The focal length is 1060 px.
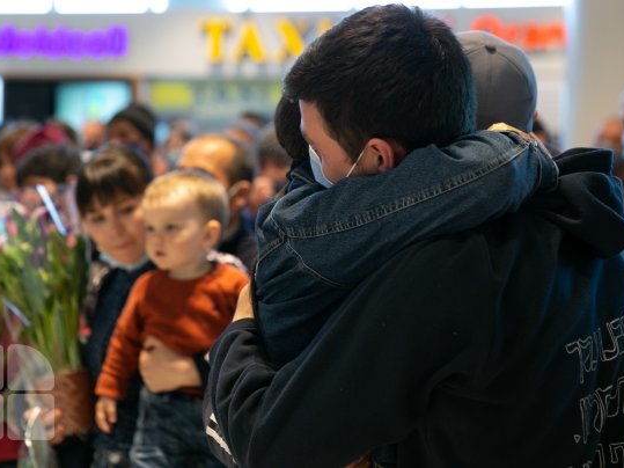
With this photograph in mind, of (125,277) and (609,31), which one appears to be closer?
(125,277)

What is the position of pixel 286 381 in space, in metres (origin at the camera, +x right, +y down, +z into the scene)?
(-0.03, 0.19, 1.36)

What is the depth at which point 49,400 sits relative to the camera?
272 centimetres

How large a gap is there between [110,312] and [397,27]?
62.9 inches

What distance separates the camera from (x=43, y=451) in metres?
2.70

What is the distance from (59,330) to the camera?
274cm

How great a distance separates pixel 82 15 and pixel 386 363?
12.2 metres

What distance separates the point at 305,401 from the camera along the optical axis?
132cm

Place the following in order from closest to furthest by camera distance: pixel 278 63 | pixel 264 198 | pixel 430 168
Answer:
pixel 430 168
pixel 264 198
pixel 278 63

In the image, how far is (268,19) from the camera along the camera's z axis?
12.5 metres

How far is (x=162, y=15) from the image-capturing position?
12.7m

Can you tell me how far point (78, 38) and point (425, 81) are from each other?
12106mm

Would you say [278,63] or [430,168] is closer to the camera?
[430,168]

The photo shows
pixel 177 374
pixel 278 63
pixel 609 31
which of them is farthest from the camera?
pixel 278 63

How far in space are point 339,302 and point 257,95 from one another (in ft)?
37.6

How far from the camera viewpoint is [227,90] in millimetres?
12751

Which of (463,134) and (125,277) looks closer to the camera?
(463,134)

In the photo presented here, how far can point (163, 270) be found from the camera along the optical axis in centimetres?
262

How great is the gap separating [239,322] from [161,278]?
107cm

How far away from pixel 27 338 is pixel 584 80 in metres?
5.23

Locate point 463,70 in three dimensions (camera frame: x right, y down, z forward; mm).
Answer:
(200, -216, 1400)

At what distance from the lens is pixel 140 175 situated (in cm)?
290

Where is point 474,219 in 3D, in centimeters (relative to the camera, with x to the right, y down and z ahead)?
(20, -2, 130)
